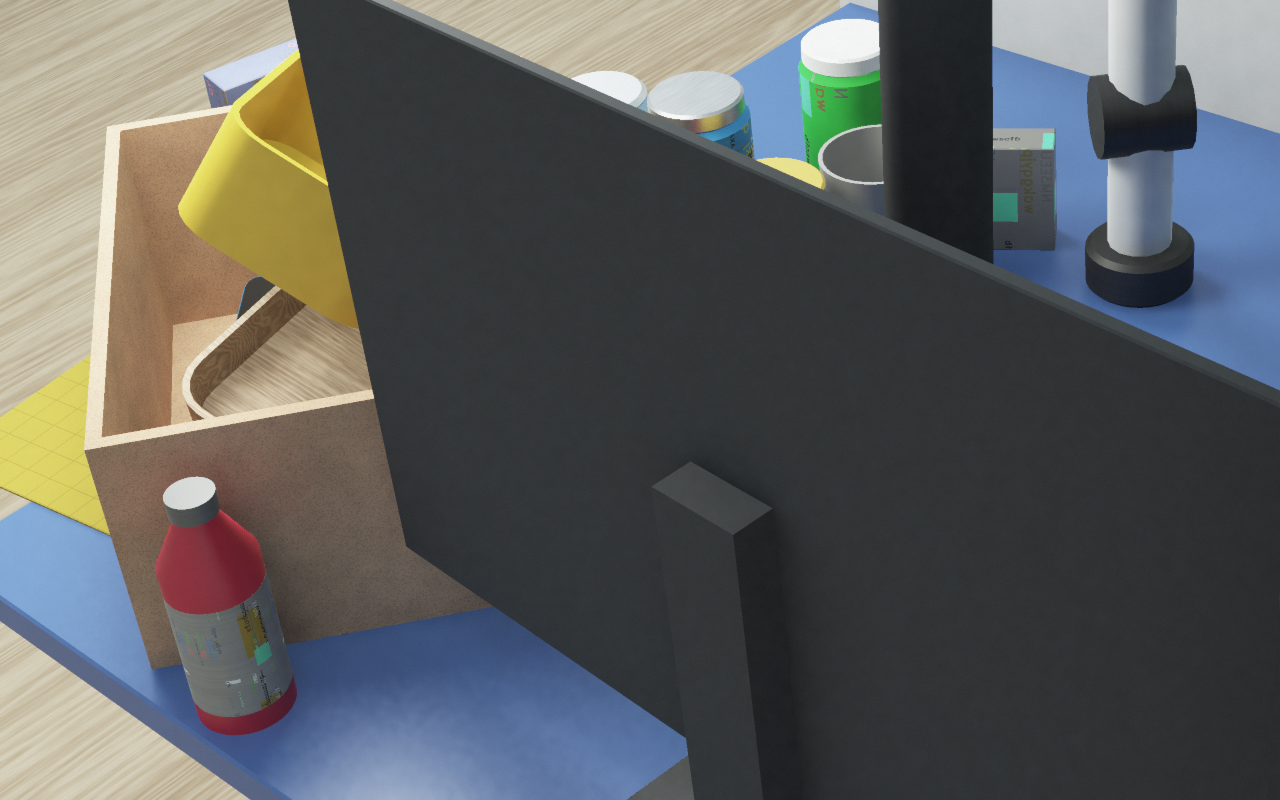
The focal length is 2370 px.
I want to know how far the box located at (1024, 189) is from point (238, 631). 0.68 m
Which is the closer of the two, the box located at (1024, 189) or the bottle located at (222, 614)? The bottle
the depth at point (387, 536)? 1.44 m
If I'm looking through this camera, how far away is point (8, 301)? 3.29 m
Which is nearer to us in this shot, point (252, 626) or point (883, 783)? Point (883, 783)
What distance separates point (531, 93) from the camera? 1.07 m
